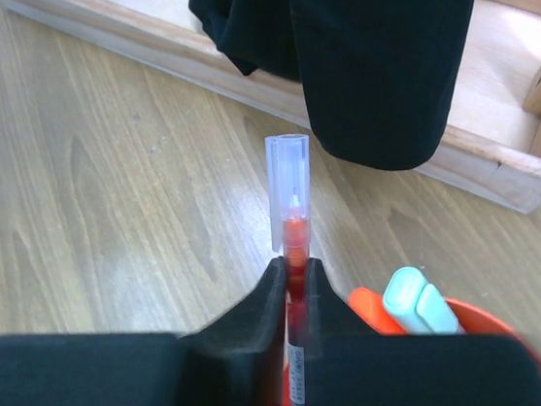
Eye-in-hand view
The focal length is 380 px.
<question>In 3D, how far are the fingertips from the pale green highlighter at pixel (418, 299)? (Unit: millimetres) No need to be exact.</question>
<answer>53mm</answer>
